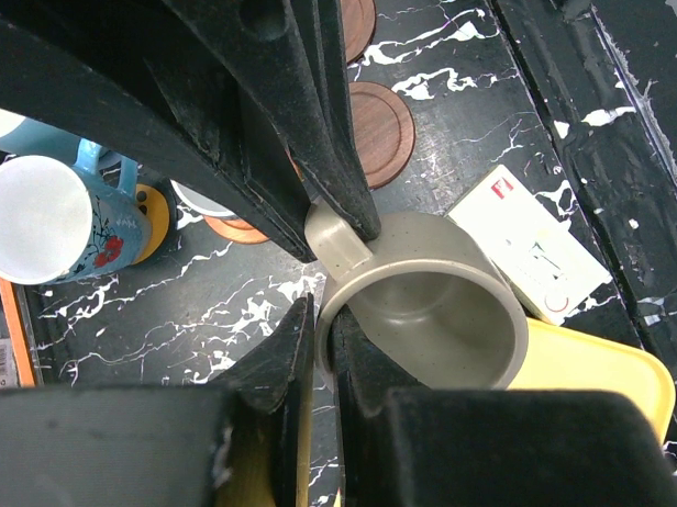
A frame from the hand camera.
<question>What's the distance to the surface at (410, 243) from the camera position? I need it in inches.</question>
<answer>5.2 in</answer>
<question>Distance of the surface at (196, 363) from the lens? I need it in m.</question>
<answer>0.362 m</answer>
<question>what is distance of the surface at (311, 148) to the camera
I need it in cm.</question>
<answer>10.0 cm</answer>
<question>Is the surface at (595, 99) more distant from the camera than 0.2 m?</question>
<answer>Yes</answer>
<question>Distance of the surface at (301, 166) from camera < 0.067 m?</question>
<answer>No</answer>
